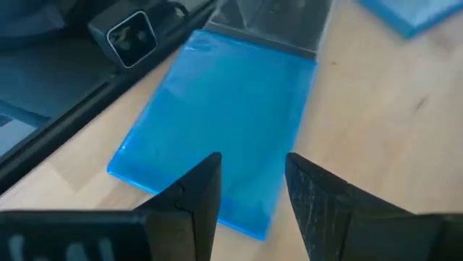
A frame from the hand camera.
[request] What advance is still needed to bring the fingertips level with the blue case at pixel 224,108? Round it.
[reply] Still 10 centimetres.
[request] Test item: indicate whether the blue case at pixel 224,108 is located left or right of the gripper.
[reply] Easy: left.
